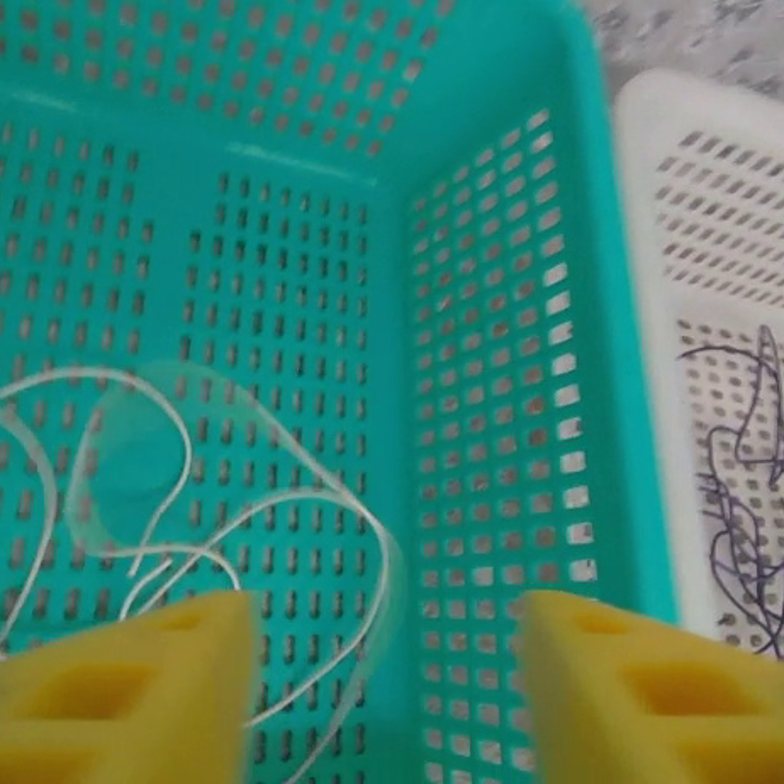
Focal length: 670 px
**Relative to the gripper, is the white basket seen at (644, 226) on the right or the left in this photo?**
right

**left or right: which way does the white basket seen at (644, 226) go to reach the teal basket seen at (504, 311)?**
left

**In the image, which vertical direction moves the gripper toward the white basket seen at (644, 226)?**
up

